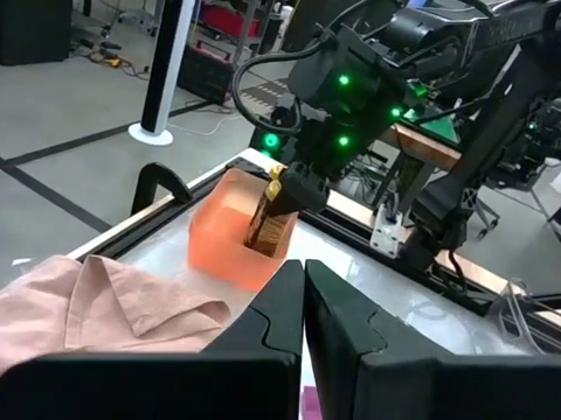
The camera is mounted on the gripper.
Input: How much distance separates the camera from the point at (306, 125)? Report lengths in feet. Tell me briefly.
Output: Close to 1.4 feet.
Input: How much distance separates the camera from the point at (117, 175)? Report lengths in feet. Tell me briefly.
Output: Close to 6.8 feet.
Input: How much distance separates the camera from the point at (120, 219)? Report lengths in feet. Tell me briefly.
Output: Close to 5.9 feet.
